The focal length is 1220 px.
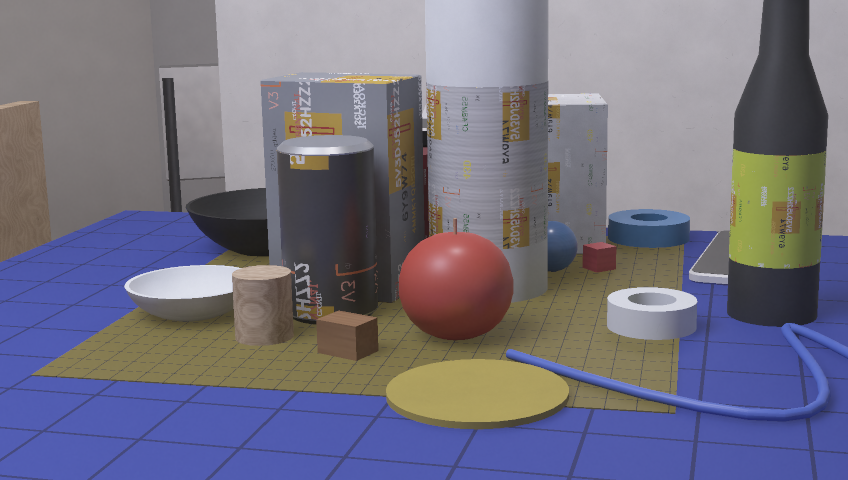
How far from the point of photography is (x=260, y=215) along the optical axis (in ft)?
3.641

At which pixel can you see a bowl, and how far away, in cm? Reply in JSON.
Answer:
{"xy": [181, 287], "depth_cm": 89.8}

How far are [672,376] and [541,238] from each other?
0.196 meters

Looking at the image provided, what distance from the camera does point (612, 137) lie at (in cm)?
137.6

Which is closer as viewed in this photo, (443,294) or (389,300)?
(443,294)

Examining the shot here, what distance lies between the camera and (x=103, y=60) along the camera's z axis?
4.587m

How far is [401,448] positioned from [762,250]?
313 millimetres

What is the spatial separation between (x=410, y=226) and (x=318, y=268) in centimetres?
10.6

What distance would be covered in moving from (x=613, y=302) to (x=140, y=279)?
33.6 cm

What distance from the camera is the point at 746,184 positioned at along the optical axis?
0.806 m

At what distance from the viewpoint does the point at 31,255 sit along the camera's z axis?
1.055 metres

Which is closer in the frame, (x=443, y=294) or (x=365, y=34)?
(x=443, y=294)

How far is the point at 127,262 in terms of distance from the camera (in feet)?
3.358

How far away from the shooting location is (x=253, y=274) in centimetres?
79.7

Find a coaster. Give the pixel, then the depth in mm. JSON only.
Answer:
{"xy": [477, 394], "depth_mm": 686}

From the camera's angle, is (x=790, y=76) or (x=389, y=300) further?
(x=389, y=300)

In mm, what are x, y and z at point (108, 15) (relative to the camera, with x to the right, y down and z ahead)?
(-1181, -840, 4585)

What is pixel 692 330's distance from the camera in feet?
2.625

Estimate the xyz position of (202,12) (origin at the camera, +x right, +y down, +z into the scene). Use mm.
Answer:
(-836, -858, 4621)
